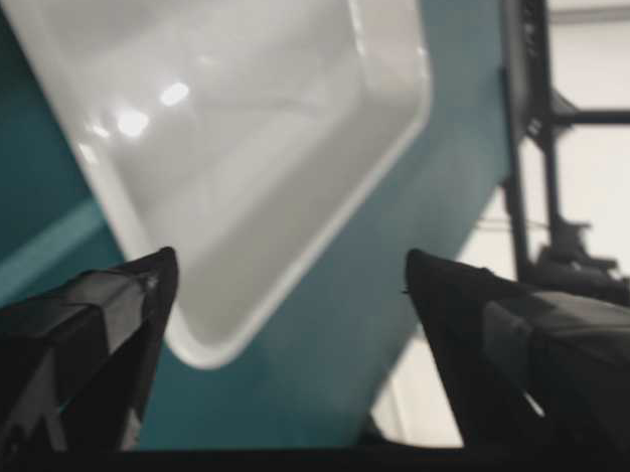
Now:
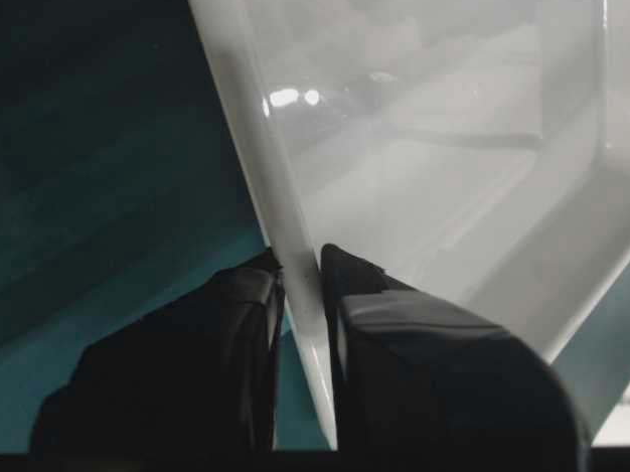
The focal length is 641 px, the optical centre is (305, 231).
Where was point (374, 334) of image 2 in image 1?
on the gripper
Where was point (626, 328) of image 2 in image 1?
[427, 233]
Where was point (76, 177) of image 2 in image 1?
out of view
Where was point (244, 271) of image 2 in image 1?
on the gripper
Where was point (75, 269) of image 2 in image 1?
out of view
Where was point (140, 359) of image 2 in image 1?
on the gripper
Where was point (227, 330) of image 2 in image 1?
on the gripper
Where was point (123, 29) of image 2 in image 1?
out of view
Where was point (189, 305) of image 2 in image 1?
on the gripper
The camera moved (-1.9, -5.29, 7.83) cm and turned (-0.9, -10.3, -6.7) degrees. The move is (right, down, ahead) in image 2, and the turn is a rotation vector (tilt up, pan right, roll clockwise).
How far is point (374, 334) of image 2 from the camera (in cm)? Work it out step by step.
In image 1: it moves with the camera, so can't triangulate
Depth by eye: about 9.8 cm
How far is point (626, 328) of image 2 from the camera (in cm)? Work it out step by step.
In image 1: (427, 233)
Lens distortion: small
Without the rotation = (427, 233) rotated by (0.9, 10.3, 6.7) degrees = (551, 245)
Disparity in y = 245 - 328 = -83 px
Pixels from centre = 245 - 231 = 14 px
Depth = (focal length * move down - pixels from centre * move ahead) / disparity = (641 * (-5.29) - 14 * 7.83) / (-83) = (-3390.89 - 109.62) / (-83) = -3500.51 / (-83) = 42.2 cm
